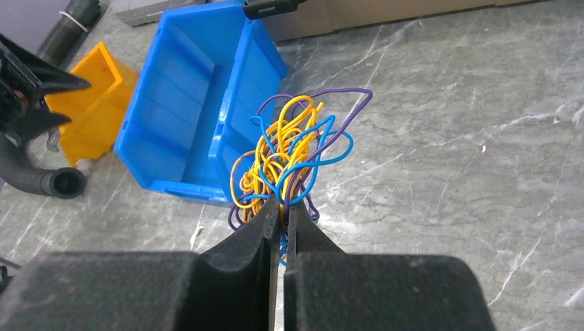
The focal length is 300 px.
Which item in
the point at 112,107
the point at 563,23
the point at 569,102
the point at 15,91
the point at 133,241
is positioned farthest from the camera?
the point at 112,107

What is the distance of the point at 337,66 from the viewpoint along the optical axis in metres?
0.416

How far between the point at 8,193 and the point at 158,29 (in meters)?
0.500

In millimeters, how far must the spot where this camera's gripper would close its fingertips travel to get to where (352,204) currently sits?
216

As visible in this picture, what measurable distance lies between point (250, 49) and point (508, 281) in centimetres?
35.8

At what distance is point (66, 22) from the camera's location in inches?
24.86

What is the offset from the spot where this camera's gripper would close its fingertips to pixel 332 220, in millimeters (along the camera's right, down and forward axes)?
(47, 48, 204)

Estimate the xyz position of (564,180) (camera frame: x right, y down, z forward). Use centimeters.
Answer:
(26.0, 1.6, 28.7)

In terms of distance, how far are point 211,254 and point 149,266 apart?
1.78 inches

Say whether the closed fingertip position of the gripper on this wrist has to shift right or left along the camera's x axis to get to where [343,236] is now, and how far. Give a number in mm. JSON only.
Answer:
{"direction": "right", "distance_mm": 59}

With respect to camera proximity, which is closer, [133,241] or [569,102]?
[569,102]

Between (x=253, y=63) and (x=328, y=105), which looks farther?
(x=328, y=105)

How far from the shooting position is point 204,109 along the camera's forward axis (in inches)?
18.56

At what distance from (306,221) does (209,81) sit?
435 millimetres

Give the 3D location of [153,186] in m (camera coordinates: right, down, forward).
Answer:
(-0.190, 0.029, 0.392)

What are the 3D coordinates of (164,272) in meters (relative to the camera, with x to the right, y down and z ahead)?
(-0.014, 0.012, 0.032)

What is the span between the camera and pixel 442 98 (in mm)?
352

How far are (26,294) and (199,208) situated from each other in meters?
0.411

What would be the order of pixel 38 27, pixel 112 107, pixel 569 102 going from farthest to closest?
pixel 38 27
pixel 112 107
pixel 569 102

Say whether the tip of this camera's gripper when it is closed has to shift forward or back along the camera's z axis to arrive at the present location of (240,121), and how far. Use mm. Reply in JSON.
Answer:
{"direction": "forward", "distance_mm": 192}

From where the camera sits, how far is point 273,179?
0.145 m

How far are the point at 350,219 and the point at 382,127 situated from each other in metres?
0.119

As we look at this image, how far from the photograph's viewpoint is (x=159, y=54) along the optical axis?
0.394 meters

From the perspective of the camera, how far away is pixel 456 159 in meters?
0.326

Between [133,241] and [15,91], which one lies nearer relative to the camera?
[15,91]

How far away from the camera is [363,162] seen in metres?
0.362

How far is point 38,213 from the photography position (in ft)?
1.782
